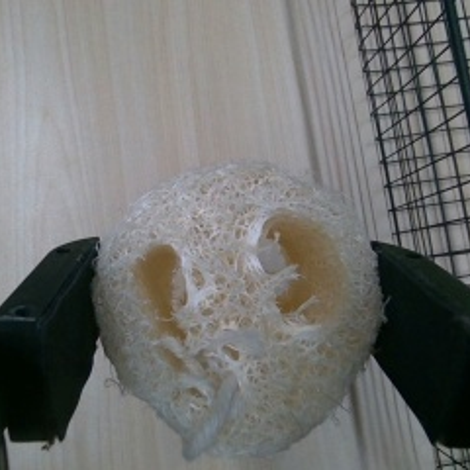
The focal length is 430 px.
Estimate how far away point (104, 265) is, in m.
0.087
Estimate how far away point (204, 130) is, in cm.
23.1
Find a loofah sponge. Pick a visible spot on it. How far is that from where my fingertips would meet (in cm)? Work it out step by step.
Where the fingertips would meet: at (223, 259), depth ~ 11.2 cm
Loofah sponge: at (237, 288), depth ~ 7.9 cm
Forward = object depth - fingertip depth = 7.9 - 11.2 = -3.3 cm
Right of the fingertips ~ 0.0 cm
Down from the fingertips ~ 0.4 cm
Total distance = sqrt(forward**2 + right**2 + down**2) = sqrt((-3.3)**2 + 0.0**2 + 0.4**2) = 3.3 cm
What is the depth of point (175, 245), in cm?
8.2
